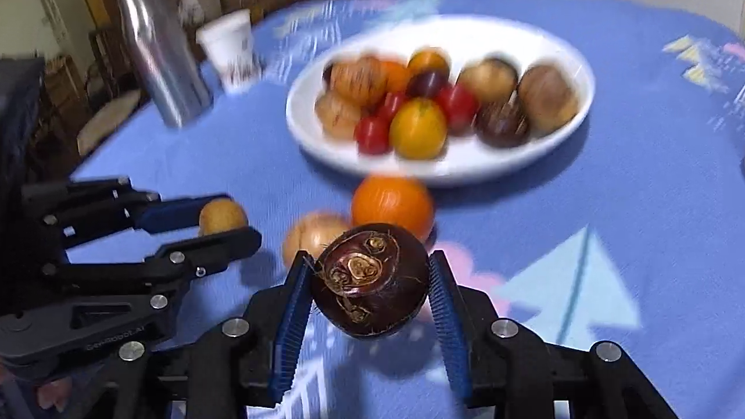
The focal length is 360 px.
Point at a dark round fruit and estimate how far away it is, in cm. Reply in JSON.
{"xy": [371, 276], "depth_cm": 11.0}
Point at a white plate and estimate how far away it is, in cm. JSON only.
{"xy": [468, 37], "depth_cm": 35.8}
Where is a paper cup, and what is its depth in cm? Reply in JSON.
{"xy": [225, 40], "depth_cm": 37.7}
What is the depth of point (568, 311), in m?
0.15
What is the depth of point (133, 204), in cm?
16.3
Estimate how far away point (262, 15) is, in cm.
105.0
